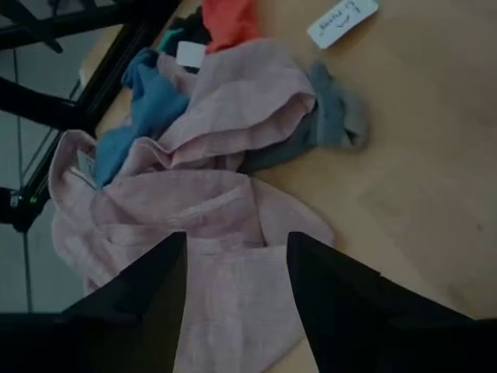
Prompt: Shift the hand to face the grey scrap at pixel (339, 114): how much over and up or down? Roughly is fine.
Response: 9cm right / 2cm up.

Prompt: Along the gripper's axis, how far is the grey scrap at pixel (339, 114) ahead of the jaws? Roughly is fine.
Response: 15cm.

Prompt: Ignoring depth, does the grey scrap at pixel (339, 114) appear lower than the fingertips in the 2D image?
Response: No.

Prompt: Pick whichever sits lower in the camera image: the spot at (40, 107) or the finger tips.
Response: The finger tips.

